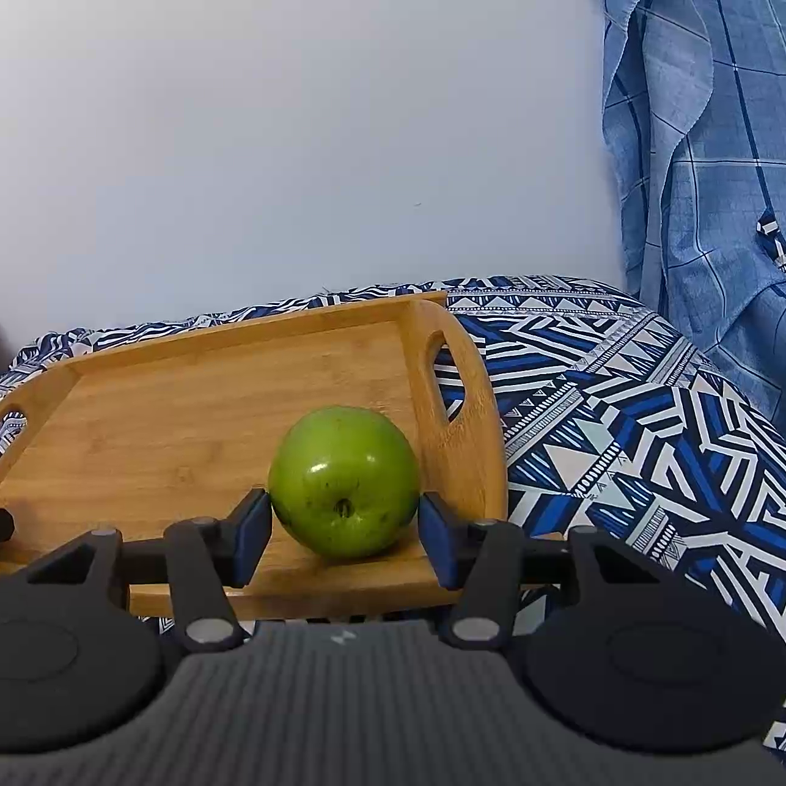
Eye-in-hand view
the cloth at (678, 142) depth estimate ... 12 inches
point-to-point distance the green apple at (345, 467)–the cloth at (678, 142) ... 17 inches
required jaw opening for the green apple at (345, 467) ... 2 inches
